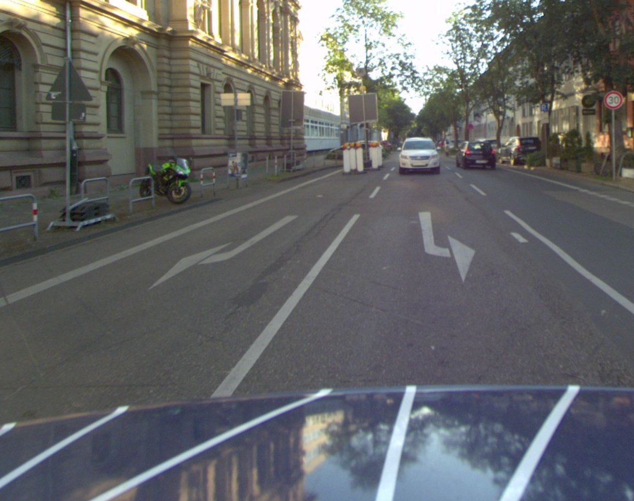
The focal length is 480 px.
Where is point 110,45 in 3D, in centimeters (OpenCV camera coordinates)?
(-652, -660, 1596)

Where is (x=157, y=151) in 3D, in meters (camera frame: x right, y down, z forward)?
(-5.85, -3.84, 19.27)

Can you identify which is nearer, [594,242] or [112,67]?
[594,242]

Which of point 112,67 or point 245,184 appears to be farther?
point 245,184

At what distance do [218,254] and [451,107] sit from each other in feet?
161

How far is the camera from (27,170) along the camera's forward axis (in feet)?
45.4

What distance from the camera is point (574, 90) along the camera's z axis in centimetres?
2699

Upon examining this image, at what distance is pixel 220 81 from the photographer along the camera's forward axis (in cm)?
2159

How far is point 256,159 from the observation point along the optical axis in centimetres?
2758

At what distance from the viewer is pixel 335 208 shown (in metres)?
12.2

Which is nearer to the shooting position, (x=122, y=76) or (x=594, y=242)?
(x=594, y=242)

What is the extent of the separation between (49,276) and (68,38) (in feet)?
33.4

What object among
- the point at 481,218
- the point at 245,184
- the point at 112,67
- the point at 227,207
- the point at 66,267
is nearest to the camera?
the point at 66,267

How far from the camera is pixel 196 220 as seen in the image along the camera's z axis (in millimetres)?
11527

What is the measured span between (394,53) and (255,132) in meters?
17.6

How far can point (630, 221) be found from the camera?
8.42 meters

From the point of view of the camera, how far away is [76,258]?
8434mm

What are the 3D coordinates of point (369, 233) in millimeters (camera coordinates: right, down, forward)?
(986, -315, 8816)

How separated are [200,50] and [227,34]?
16.8ft

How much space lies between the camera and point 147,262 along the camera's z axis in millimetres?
7697

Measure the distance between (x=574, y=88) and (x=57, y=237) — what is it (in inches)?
1129

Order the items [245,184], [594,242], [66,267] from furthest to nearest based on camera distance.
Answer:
[245,184]
[66,267]
[594,242]

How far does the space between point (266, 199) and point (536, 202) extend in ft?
25.6
